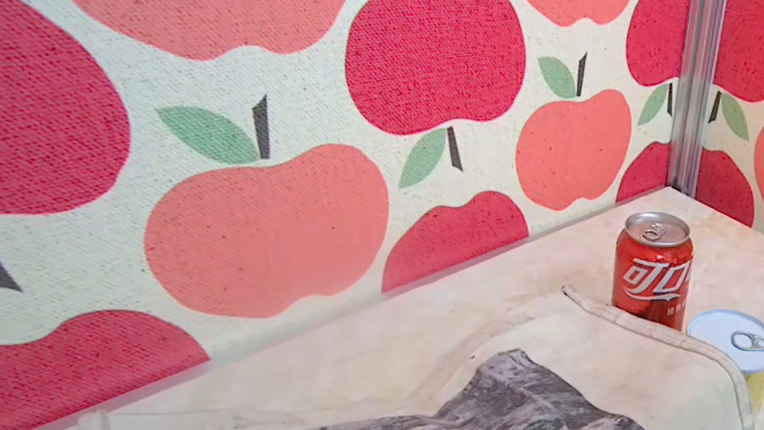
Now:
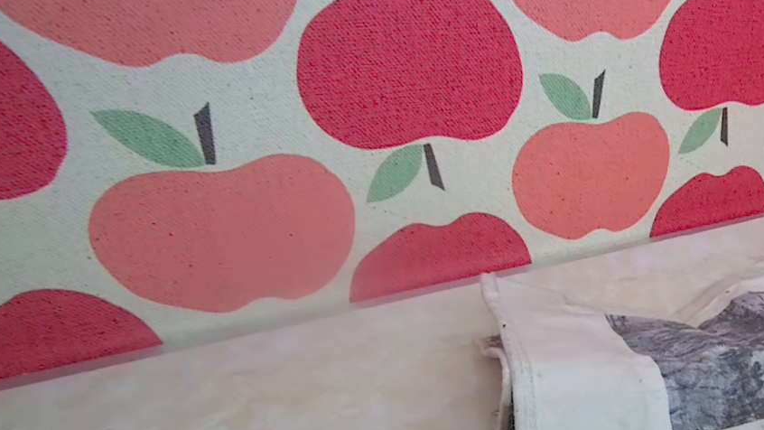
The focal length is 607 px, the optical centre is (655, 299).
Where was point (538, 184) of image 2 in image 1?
[194, 256]
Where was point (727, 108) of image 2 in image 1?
[453, 128]
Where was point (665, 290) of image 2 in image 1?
[399, 364]
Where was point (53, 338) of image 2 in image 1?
out of view
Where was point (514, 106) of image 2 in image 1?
[123, 157]
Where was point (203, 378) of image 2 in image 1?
out of view
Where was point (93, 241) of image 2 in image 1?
out of view
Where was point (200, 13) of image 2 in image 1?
out of view
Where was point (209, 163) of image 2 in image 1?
out of view
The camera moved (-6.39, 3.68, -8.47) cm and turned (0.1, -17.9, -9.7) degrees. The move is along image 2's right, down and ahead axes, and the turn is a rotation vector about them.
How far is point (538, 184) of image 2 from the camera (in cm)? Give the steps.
Same point in image 1: (194, 256)
Lens distortion: small
With the camera's turn undone = (194, 256) rotated by (-0.1, 17.9, 9.7) degrees = (452, 213)
Shift in x = 452 - 538 = -86 px
Pixels from centre = 452 - 655 = -203 px
Depth = (focal length × move right - pixels from centre × move ahead) / shift = (607 × (-6.39) - (-203) × (-8.47)) / (-86) = (-3878.73 - 1719.41) / (-86) = -5598.14 / (-86) = 65.1 cm
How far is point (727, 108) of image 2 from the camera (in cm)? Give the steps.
Same point in image 1: (453, 128)
Lens distortion: small, but non-square pixels can throw off triangulation
Depth ≈ 71.8 cm
